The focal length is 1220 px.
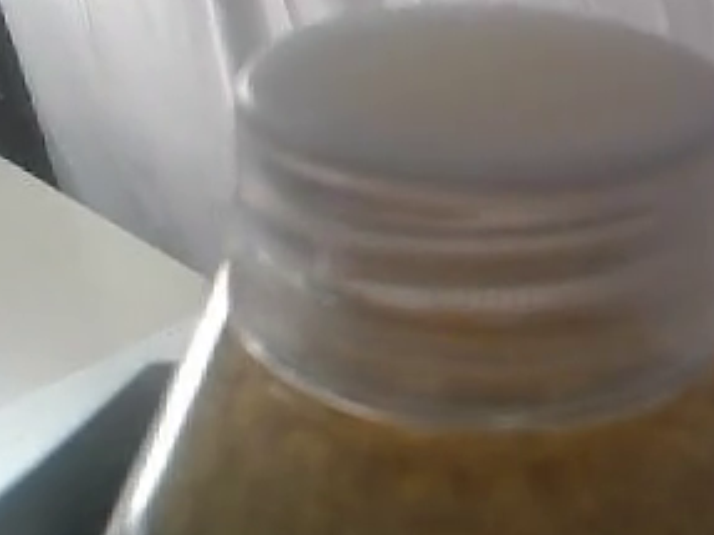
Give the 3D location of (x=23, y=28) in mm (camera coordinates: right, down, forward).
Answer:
(-604, -437, 2276)

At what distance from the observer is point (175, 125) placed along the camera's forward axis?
5.272 feet

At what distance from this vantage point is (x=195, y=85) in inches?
57.28

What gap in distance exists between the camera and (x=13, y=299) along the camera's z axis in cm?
162.4

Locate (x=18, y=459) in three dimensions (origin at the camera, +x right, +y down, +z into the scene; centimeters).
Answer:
(-30.1, 16.8, 116.8)

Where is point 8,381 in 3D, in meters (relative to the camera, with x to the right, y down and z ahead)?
(-0.364, 0.117, 1.363)

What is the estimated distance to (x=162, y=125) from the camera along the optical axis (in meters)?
1.670

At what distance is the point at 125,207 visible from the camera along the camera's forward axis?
2.090m

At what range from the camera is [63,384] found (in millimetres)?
1301

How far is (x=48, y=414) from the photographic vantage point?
1.246 meters

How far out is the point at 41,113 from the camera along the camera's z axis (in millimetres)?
2444

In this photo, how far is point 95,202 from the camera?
228.3 cm
